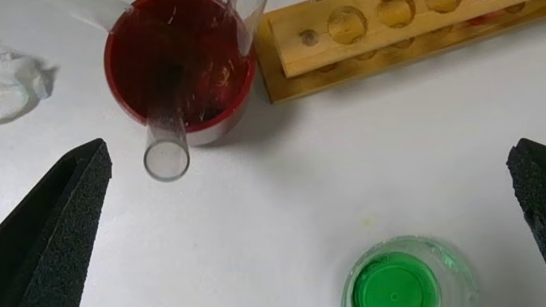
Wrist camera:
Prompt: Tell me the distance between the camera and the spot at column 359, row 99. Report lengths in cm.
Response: 37.9

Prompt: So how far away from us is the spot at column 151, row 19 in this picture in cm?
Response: 30.2

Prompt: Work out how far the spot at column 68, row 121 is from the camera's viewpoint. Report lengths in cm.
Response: 36.7

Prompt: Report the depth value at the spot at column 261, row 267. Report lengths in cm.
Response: 36.1

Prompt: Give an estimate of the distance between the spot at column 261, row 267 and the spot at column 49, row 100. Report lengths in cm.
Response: 19.2

